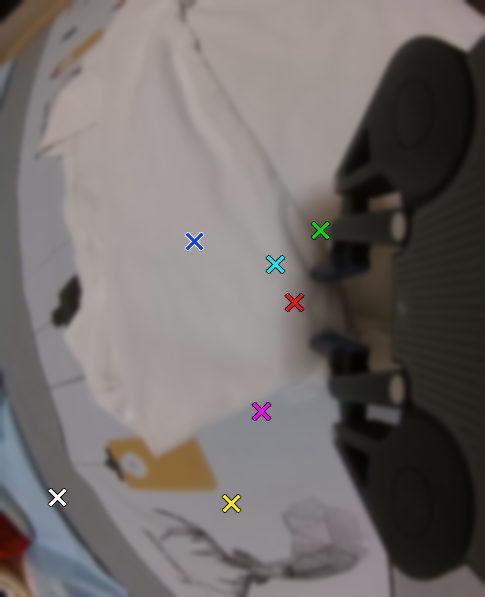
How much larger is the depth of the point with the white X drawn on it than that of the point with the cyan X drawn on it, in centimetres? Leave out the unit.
13.5

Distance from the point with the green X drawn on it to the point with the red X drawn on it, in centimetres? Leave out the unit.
4.9

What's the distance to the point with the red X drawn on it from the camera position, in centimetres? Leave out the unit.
14.9

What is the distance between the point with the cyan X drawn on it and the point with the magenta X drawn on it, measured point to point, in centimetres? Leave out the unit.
10.2

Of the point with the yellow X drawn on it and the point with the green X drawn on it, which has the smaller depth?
point with the green X drawn on it

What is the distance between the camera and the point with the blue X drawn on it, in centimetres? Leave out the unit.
16.1

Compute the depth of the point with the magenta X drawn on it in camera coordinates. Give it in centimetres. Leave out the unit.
18.4

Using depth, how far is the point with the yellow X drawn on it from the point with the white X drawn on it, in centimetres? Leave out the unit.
34.4

